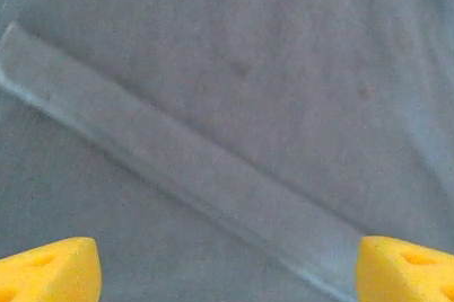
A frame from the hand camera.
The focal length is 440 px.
Tell me the sideways offset of the grey cloth located at (351, 1) relative to the end effector.
6.3 cm right
In the direction the gripper is pointing, how far off is the grey cloth located at (351, 1)?
16.6 cm
